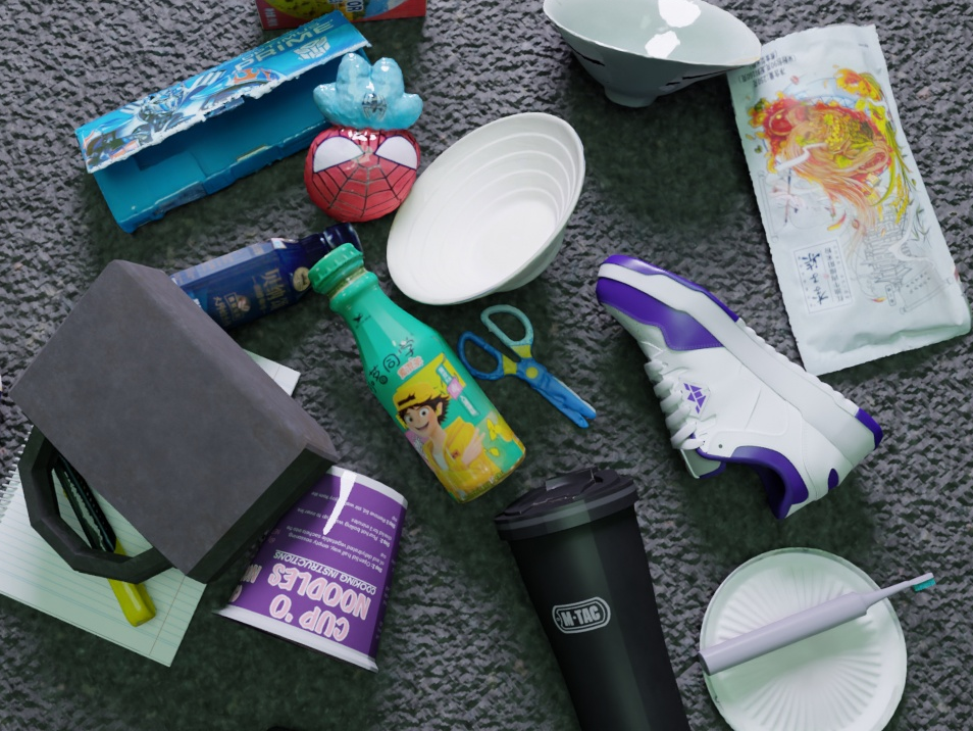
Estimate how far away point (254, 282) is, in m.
0.71
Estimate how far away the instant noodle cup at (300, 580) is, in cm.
68.5
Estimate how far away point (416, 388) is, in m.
0.67
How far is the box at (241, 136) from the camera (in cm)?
75.0
